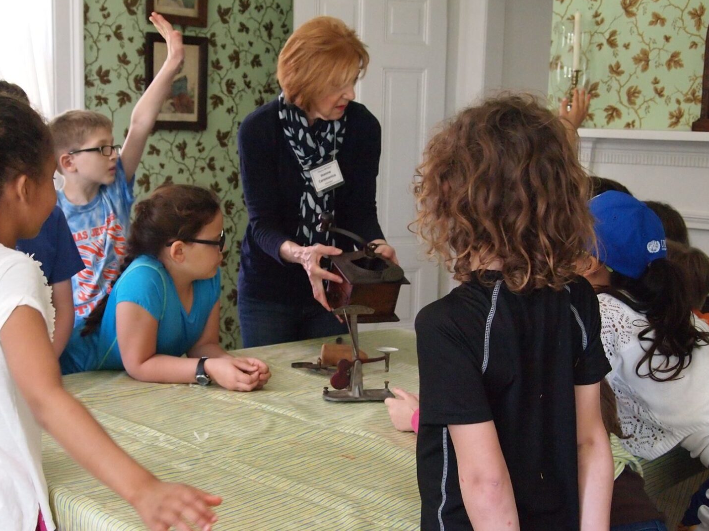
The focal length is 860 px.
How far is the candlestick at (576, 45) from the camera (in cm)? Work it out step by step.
Endpoints: (578, 12), (575, 70)
Physical size ≈ 28.4 cm
Size in pixels = √((578 - 575)² + (70 - 12)²) = 58 px
Depth = focal length × physical size / size in pixels = 860 × 28.4 / 58 = 421.1 cm
